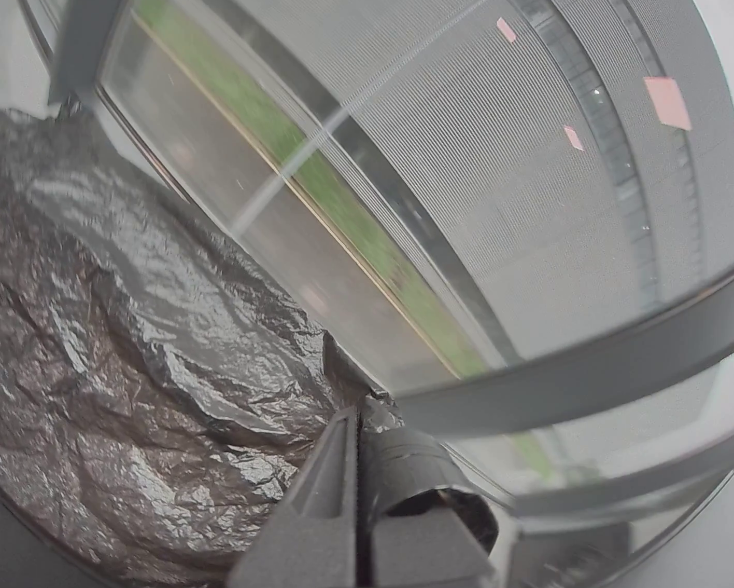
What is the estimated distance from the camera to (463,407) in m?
0.726

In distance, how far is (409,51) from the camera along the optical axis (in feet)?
1.101

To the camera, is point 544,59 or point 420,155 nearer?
point 544,59

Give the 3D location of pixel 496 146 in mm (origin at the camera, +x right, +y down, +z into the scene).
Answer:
(227, -251, 401)

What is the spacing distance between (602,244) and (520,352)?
1.140 feet

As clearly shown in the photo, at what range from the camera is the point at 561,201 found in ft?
1.374

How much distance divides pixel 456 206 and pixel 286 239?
398 millimetres

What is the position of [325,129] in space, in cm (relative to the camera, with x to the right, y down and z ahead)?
(-7.8, -31.1, 45.2)

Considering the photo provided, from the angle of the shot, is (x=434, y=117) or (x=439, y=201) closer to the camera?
(x=434, y=117)

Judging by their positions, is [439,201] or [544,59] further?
[439,201]

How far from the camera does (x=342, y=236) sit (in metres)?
0.603

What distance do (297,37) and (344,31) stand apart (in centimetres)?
9.1

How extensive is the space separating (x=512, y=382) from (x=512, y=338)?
13.2 centimetres

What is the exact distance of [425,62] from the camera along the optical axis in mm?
341

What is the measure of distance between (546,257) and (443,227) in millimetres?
227

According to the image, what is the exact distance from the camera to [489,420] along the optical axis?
643mm

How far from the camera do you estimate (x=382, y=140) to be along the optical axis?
1.480 ft

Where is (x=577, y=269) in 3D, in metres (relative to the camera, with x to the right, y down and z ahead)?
(0.446, -0.044, 0.485)

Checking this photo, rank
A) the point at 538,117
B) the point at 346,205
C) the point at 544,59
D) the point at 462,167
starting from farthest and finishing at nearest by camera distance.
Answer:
1. the point at 346,205
2. the point at 462,167
3. the point at 538,117
4. the point at 544,59

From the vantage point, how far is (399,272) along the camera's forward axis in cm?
63.3

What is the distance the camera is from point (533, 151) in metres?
0.382

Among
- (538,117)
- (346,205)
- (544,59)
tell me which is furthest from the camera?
(346,205)

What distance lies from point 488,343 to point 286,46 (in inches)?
32.03
